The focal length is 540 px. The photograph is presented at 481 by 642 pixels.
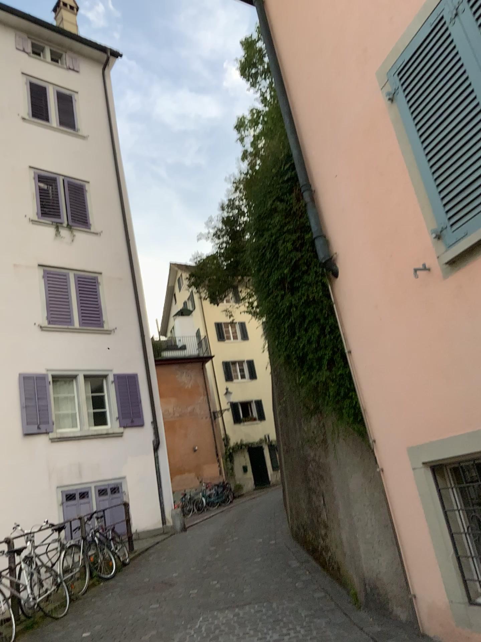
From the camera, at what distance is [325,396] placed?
4.93m

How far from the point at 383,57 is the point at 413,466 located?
9.86 ft

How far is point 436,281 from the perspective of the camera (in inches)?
141

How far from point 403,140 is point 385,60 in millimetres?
660

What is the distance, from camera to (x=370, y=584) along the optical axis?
15.1 ft

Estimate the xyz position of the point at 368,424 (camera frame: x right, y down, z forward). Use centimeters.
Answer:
(107, 88, 454)

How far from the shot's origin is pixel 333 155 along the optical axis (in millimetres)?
4699

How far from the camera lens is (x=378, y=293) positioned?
4223 millimetres

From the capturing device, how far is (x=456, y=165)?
132 inches

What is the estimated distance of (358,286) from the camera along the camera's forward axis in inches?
177

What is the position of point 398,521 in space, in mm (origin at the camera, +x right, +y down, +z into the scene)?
(1225, 1579, 4199)

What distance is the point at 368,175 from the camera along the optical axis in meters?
4.22

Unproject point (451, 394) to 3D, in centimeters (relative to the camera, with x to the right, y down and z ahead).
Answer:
(137, 49, 352)

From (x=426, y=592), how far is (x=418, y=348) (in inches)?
70.5

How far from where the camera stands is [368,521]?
4648 millimetres
